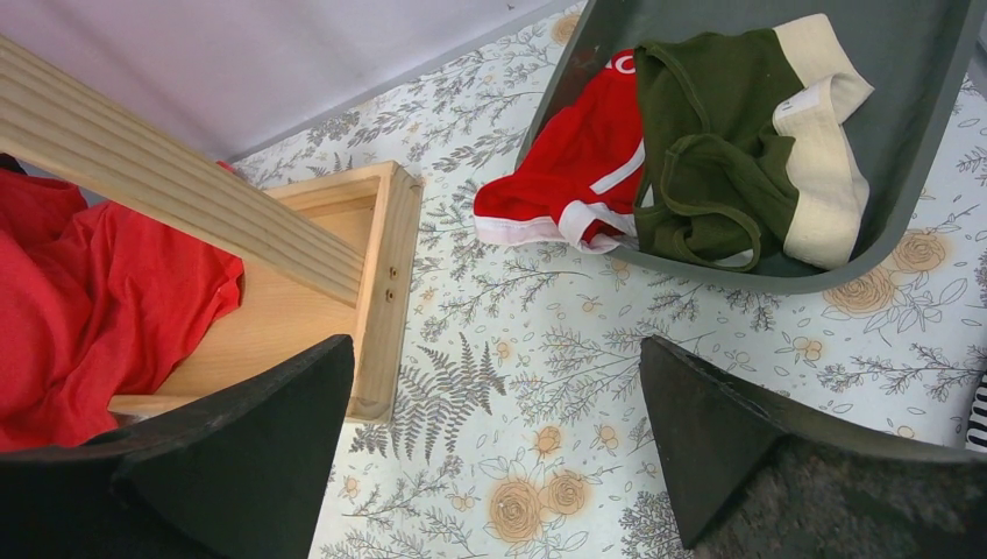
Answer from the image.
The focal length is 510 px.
pointing line of jaws within 5 cm of the red cloth at pixel 563,200
Return a boolean. False
how far left-right is the wooden beam at pixel 70,131 relative to the hand
Reply in plain English. Probably 22.4 cm to the left.
Determine whether the grey tray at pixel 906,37 is positioned to the right of the gripper in the frame. Return a boolean. True
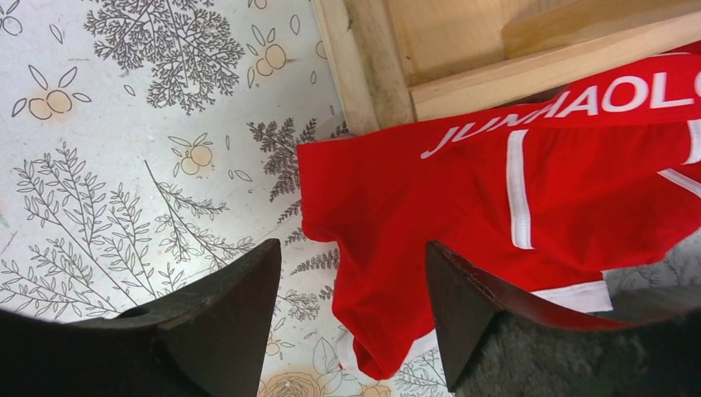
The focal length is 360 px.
how far left-right is the red cloth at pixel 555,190 relative to the hand
Reply in plain English. Probably 11.8 cm to the right.
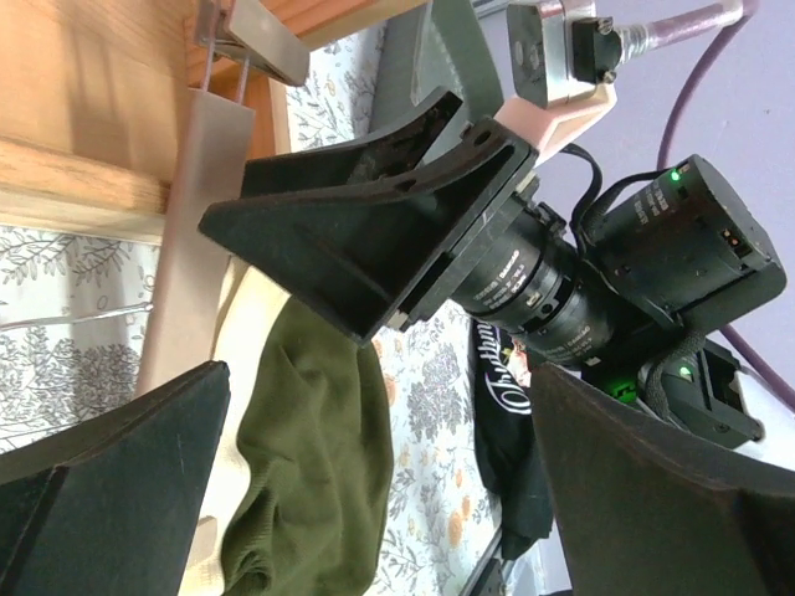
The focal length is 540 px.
how far left-right is the green cloth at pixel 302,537 relative to the hand
Reply in plain English. Probably 5.0 cm to the left.
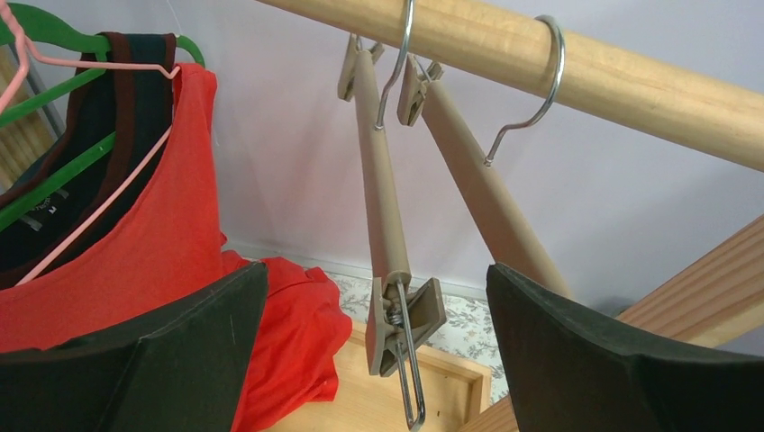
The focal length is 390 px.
how far left-right is the wooden beam at pixel 669,103 relative to the hand
Reply in plain English. Probably 12.0 cm to the right.
